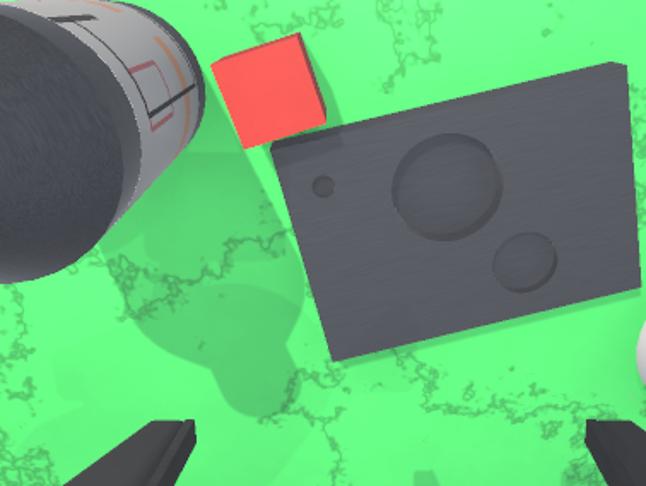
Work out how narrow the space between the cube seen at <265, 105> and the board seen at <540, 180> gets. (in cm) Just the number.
0.7

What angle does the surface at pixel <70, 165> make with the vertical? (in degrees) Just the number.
35

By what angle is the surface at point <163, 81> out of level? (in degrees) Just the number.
90

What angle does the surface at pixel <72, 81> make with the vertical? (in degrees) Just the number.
35

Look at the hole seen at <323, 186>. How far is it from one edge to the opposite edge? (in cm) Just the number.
1.0

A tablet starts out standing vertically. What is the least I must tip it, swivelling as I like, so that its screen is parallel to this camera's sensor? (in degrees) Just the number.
67

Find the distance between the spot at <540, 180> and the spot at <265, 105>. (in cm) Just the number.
12.3

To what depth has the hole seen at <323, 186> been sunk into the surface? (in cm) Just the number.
0.4

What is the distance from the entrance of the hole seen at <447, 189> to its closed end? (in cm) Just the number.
0.9

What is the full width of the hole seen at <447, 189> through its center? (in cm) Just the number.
5.0

